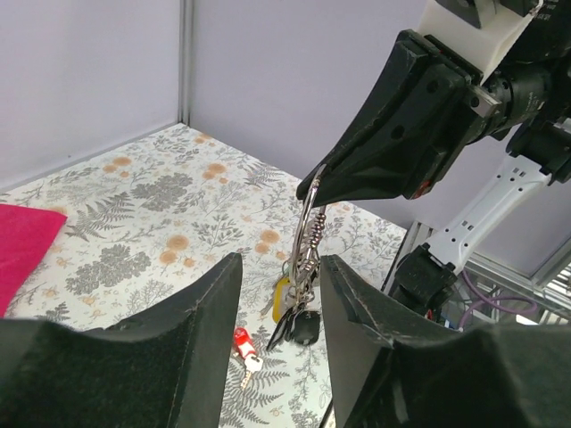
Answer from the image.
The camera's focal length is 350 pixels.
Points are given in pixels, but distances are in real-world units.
Euclidean point (111,262)–point (186,370) - 59.2 cm
point (425,147) vs point (223,263) farther - Point (425,147)
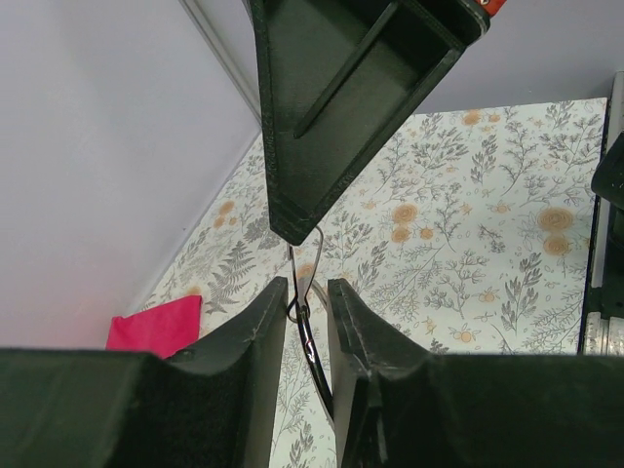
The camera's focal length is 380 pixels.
Euclidean point (34,329)–point (557,364) - 78.4 cm
point (143,254) vs point (400,253) farther - Point (143,254)
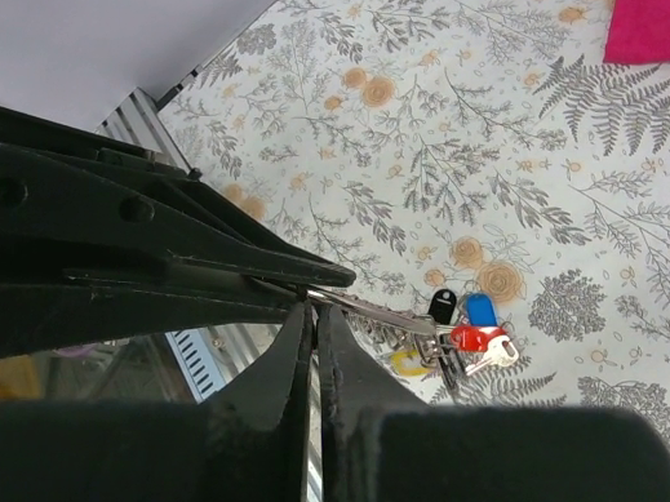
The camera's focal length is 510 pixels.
Euclidean point (47,146)–point (154,103) - 66.4 cm
point (47,146) vs point (572,112) farther - Point (572,112)
